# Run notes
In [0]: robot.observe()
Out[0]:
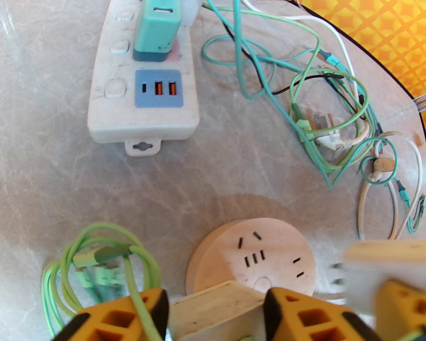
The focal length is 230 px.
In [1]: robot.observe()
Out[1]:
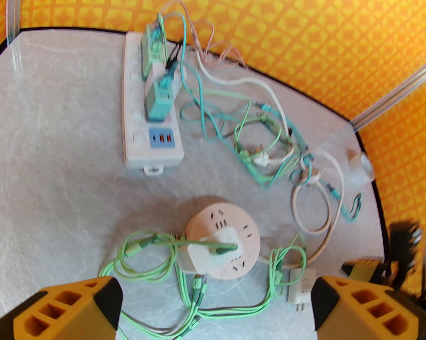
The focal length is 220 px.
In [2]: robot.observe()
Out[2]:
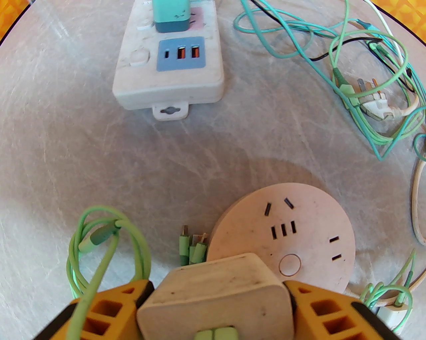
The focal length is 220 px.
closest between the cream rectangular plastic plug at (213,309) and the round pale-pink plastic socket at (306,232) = the cream rectangular plastic plug
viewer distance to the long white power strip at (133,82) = 133 mm
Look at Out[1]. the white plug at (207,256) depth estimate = 209 mm
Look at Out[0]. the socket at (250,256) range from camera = 148 mm
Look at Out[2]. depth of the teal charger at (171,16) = 122 mm
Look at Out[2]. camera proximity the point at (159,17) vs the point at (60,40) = the point at (159,17)
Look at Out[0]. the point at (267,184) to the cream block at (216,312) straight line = 127 mm
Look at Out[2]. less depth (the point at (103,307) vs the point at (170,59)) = the point at (103,307)
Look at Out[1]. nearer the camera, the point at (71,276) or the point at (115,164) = the point at (71,276)
